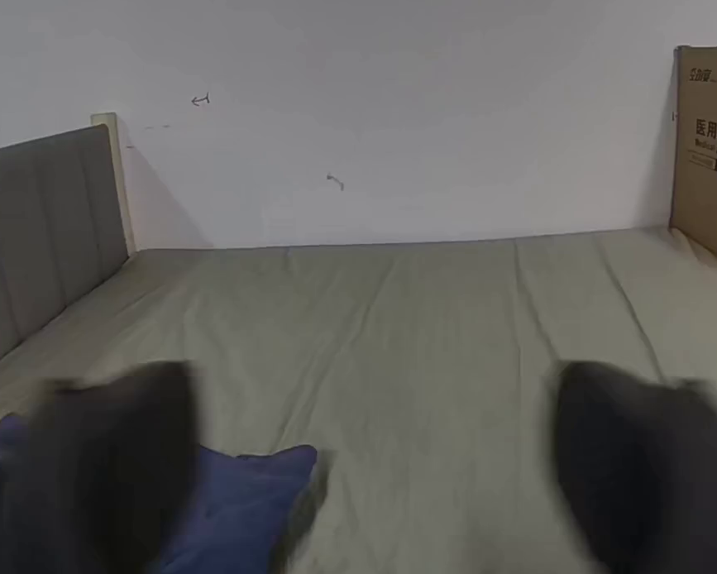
Input: how far away is the spot at pixel column 107, row 222 from the camera in this shot
Output: 107.2 centimetres.
Input: The spot at pixel column 362, row 203 is how far from the camera?
Output: 115.5 centimetres.
Input: I want to know how far the spot at pixel column 465, row 422 is from the camera.
Output: 57.9 centimetres.
Input: Distance of the spot at pixel column 64, row 25 from camera < 200 centimetres? Write 1 for yes and 0 for no.
Output: 1
